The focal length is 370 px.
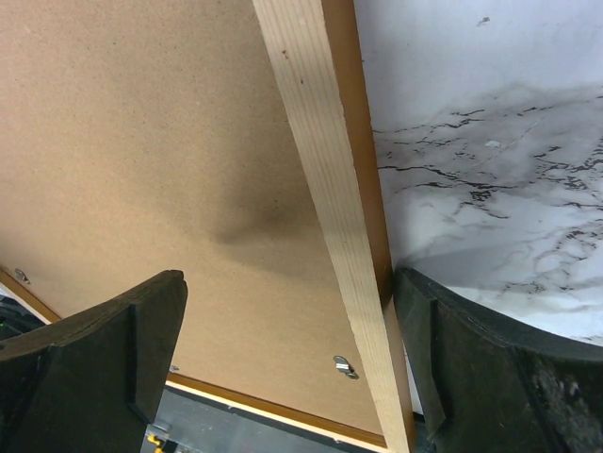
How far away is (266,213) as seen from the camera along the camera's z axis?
14.1cm

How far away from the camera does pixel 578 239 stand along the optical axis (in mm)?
111

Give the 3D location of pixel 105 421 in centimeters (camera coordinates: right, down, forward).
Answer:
(-4.8, 4.7, 8.9)

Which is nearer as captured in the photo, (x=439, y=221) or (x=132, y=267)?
(x=439, y=221)

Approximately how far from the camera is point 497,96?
91 mm

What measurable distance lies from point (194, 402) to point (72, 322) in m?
0.41

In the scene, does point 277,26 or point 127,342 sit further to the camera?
point 127,342

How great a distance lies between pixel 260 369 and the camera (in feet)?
0.84

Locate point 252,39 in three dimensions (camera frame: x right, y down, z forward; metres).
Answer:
(-0.014, -0.049, 0.096)

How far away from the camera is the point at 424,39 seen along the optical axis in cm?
8.7

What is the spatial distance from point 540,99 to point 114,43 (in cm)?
12.0

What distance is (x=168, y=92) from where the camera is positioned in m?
0.12

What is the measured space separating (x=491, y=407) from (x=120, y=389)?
8.9cm

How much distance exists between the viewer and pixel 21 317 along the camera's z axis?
1.468 ft

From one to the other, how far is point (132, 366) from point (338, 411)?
0.638 feet

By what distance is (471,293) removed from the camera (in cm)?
14.4

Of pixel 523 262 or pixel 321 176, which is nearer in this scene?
pixel 321 176

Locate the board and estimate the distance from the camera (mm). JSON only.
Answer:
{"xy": [141, 142], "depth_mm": 137}
